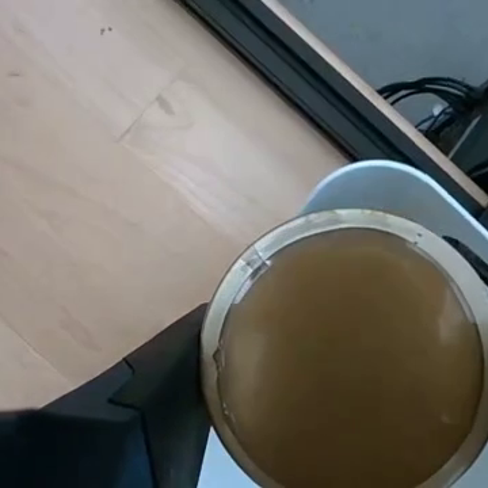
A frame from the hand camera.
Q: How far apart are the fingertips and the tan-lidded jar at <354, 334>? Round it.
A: 0.03 metres
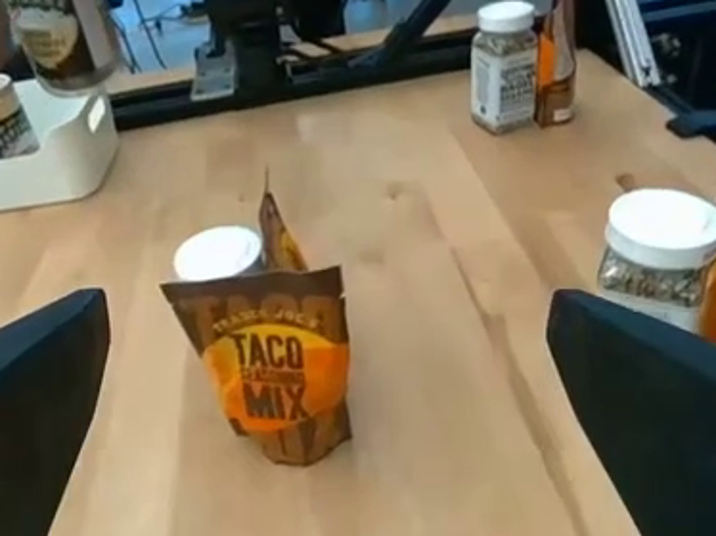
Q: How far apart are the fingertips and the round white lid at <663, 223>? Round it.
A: 0.22 metres
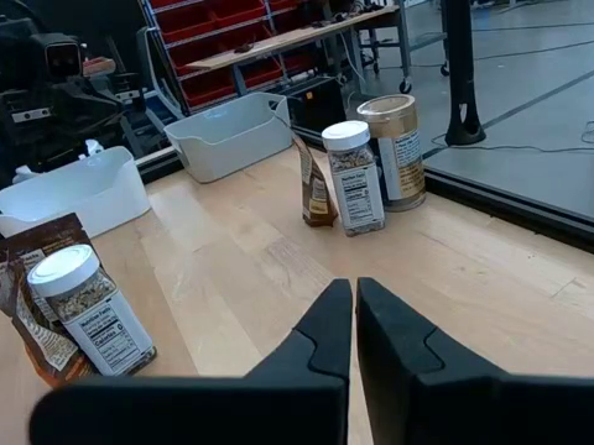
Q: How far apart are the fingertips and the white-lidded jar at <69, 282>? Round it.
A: 0.24 metres
